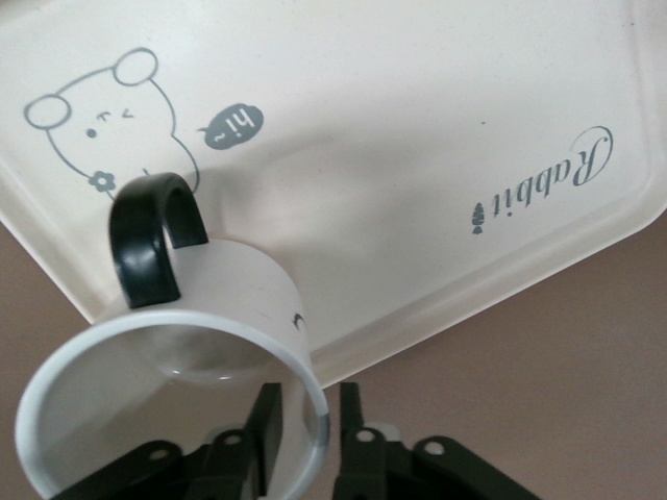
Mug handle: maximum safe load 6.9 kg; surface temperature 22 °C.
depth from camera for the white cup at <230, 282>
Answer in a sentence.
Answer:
The white cup at <230, 282> sits 5.7 inches from the camera.
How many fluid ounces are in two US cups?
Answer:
16 fluid ounces
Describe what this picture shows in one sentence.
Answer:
A robot gripper is at a white mug with a black handle, next to a cream tray decorated with a cartoon animal and some lettering, on a brown surface.
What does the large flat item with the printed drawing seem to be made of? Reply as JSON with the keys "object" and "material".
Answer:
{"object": "tray", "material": "plastic"}
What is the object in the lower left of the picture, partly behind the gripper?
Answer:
A white mug
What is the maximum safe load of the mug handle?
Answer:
6.9 kg
